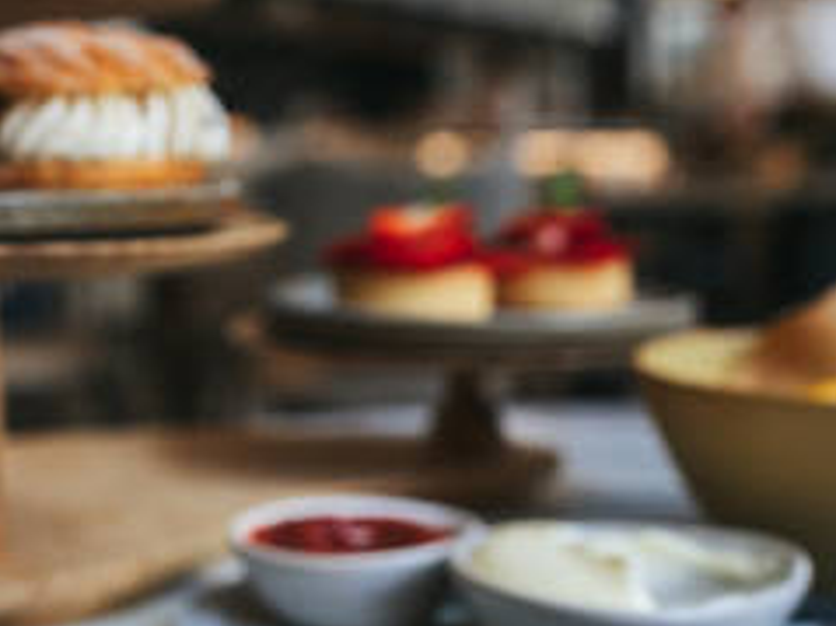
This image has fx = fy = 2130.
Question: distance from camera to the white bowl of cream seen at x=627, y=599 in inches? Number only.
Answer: 20.0

